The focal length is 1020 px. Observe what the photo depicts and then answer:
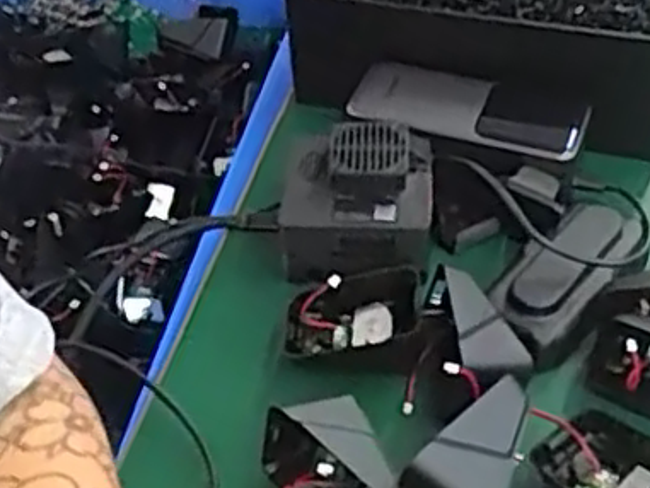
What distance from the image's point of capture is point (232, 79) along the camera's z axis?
0.917 m

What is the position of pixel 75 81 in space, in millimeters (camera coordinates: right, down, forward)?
(-216, -142, 878)

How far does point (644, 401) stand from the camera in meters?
0.482

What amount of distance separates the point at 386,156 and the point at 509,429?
0.164 meters

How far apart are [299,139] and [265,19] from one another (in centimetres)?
43.7

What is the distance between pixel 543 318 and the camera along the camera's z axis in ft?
1.620

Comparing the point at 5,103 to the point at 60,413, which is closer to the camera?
the point at 60,413

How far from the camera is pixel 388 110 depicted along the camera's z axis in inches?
22.42

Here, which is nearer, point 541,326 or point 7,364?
point 7,364

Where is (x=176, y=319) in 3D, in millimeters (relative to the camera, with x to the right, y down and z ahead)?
(-85, 43, 587)

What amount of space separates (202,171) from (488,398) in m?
0.412

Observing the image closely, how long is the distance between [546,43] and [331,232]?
16.7 cm

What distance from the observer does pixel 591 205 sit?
1.791ft

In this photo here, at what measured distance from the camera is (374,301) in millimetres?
504

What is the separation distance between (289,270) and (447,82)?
0.146 meters

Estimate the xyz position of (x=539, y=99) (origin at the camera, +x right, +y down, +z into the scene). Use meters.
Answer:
(0.127, -0.085, 0.595)

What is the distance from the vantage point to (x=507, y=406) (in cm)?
43.9

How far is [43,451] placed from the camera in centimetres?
35.7

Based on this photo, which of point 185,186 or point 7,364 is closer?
point 7,364

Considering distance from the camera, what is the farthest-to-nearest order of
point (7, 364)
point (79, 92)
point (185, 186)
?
point (79, 92), point (185, 186), point (7, 364)

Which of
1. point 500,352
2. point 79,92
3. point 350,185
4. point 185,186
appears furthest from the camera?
point 79,92

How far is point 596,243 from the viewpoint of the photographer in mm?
535

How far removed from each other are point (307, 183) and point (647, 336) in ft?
0.609
